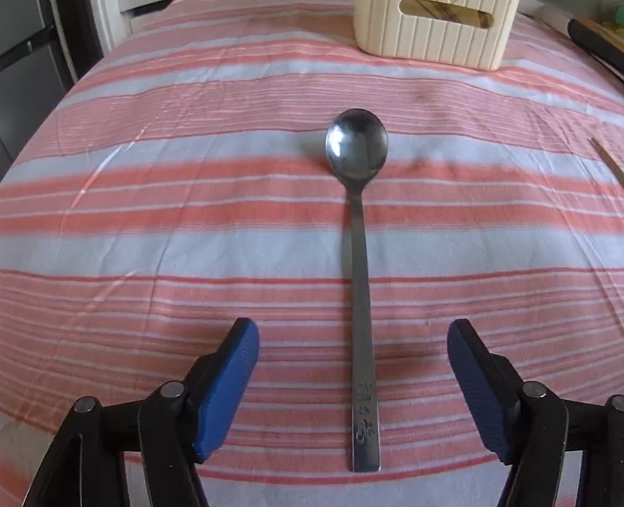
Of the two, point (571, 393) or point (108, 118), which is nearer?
point (571, 393)

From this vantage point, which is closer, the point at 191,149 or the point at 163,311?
the point at 163,311

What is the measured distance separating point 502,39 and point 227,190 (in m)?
0.303

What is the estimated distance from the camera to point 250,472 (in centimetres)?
9.5

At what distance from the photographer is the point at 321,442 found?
101mm

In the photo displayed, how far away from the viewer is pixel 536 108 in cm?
23.1

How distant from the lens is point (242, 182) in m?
0.174

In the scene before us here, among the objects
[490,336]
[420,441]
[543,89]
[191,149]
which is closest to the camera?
[420,441]

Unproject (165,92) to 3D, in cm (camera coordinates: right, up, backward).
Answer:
(-13.1, 13.6, -24.0)

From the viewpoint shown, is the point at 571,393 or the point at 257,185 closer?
the point at 571,393

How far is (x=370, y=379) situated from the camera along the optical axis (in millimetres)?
114

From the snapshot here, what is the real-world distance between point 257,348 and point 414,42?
0.299 metres

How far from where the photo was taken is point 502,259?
0.142m

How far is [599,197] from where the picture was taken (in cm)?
16.8

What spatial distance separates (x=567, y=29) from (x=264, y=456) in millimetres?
864

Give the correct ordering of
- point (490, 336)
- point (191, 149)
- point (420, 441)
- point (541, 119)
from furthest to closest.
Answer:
point (541, 119) > point (191, 149) > point (490, 336) > point (420, 441)

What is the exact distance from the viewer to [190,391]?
76 millimetres

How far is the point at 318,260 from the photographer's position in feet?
0.477

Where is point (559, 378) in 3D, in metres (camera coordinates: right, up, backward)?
(0.105, -0.057, -0.105)

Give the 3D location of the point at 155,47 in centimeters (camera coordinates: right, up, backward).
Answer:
(-20.2, 24.6, -31.1)

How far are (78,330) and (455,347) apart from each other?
162mm

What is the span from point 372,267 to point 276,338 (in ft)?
0.172

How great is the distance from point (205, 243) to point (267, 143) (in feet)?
0.256
